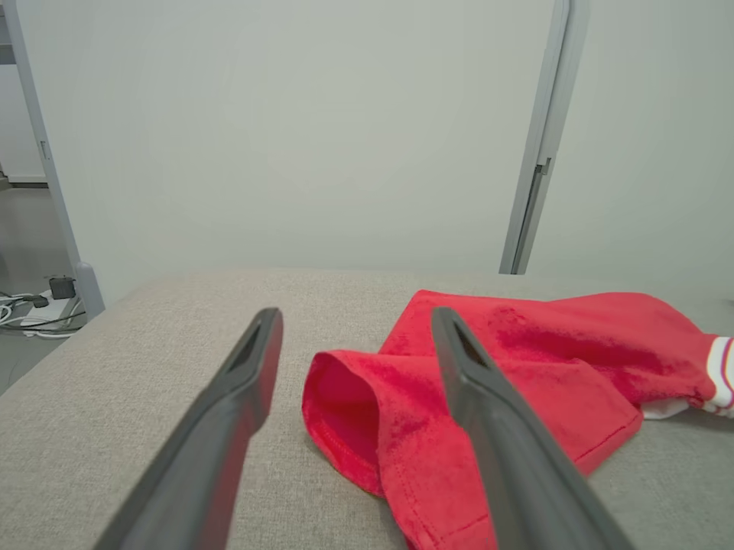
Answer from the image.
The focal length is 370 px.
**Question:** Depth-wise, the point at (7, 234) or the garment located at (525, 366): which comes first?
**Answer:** The garment located at (525, 366)

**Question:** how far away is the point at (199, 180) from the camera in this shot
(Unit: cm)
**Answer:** 80.3 centimeters

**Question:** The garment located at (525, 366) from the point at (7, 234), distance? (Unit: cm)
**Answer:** 252.9 centimeters

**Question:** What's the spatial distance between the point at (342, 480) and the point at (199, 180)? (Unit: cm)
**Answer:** 74.3 centimeters

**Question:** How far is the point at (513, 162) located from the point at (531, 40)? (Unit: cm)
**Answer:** 21.9 centimeters

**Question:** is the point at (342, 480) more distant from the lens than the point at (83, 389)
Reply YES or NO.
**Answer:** NO

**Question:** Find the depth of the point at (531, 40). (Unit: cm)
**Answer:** 70.6 centimeters

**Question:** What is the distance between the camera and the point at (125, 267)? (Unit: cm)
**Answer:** 88.7 centimeters

